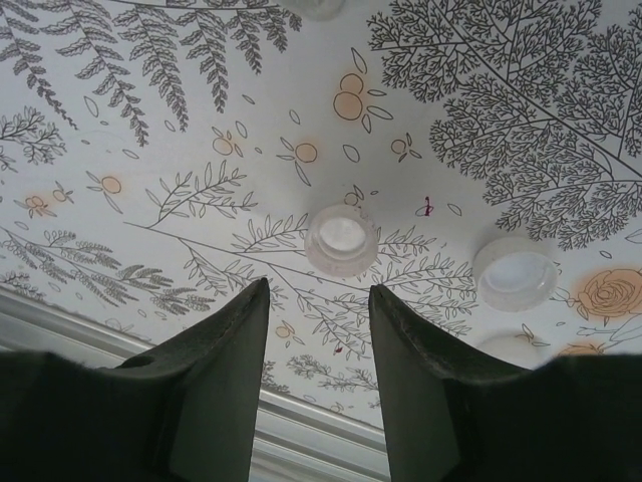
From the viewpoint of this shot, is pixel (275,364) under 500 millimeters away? Yes
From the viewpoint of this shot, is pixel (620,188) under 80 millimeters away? No
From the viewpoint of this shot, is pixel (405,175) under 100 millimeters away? No
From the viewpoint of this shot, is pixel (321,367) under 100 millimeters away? No
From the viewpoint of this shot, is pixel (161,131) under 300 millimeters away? Yes
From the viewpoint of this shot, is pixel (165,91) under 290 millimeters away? Yes
